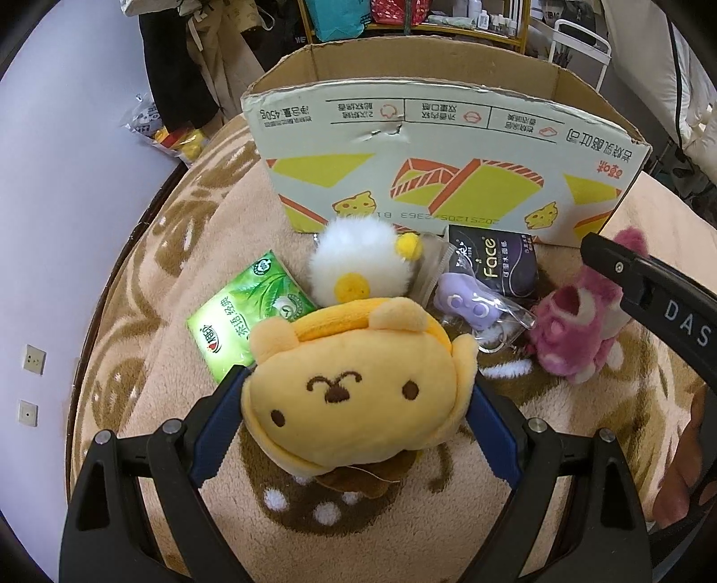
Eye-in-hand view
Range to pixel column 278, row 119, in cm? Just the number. 11.4
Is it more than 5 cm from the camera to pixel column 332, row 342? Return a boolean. true
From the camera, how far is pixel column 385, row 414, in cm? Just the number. 8.4
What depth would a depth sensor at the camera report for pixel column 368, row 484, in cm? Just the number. 9.7
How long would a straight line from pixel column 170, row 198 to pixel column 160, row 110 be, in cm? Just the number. 64.1
